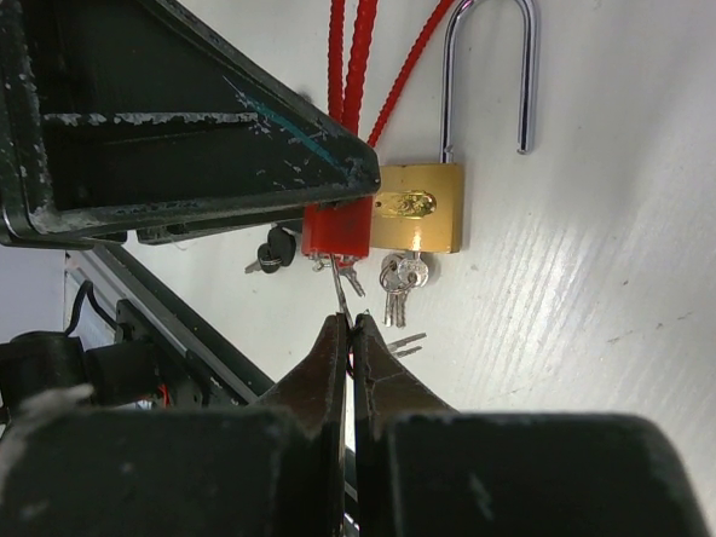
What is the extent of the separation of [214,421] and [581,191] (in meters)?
0.205

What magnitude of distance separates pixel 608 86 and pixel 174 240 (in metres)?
0.181

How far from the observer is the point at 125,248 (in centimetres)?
54.0

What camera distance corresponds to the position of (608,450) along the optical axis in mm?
33

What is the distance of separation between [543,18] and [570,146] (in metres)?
0.058

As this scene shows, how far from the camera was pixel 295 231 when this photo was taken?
302 mm

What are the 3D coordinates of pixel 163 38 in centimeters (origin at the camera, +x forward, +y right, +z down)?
(11.6, -4.8, -5.7)

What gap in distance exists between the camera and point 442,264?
9.99 inches

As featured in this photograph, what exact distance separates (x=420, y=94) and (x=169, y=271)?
1.078 feet

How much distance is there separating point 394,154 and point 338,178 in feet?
0.494

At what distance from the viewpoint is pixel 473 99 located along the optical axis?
23.2 centimetres

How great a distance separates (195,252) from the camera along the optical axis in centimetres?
43.4

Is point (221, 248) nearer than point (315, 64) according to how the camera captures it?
No

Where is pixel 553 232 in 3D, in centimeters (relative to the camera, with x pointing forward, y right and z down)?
(21.2, 8.8, -1.6)

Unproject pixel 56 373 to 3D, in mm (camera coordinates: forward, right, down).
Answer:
(398, -257, 89)

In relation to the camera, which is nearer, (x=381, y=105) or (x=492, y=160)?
(x=492, y=160)

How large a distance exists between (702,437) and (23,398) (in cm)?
44.6

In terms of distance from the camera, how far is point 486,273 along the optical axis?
0.237m

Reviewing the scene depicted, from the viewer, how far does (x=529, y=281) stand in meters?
0.222

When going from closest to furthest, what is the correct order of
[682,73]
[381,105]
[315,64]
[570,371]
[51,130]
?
1. [51,130]
2. [682,73]
3. [570,371]
4. [381,105]
5. [315,64]

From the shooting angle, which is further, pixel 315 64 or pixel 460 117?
pixel 315 64

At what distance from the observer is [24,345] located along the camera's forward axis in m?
0.395

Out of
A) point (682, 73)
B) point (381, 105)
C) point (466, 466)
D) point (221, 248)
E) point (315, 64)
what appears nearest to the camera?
point (466, 466)
